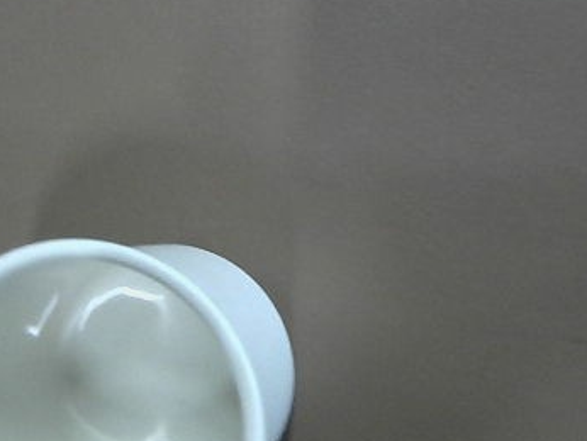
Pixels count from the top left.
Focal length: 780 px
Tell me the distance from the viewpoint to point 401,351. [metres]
0.274 m.
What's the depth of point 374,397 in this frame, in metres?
0.276 m.
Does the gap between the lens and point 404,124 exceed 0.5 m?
No.
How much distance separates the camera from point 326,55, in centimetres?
27.7 cm.
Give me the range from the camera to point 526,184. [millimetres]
268 mm.
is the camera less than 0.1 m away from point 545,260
No.
